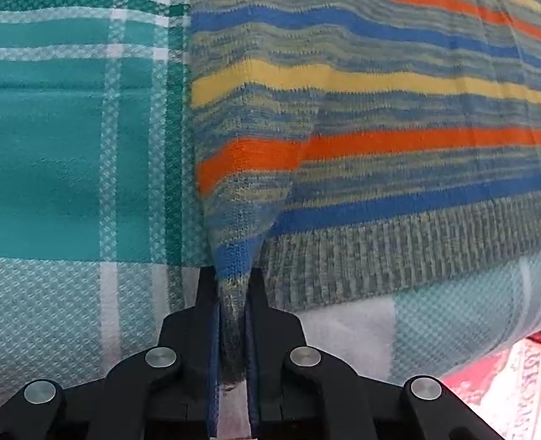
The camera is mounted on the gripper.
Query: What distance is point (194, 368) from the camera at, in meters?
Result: 0.077m
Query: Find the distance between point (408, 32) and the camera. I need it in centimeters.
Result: 15.7cm
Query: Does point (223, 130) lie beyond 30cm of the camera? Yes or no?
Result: no
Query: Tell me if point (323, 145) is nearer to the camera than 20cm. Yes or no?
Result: yes
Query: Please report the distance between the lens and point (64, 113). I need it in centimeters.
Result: 11.2cm
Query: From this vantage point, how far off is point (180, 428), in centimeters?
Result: 6.8cm
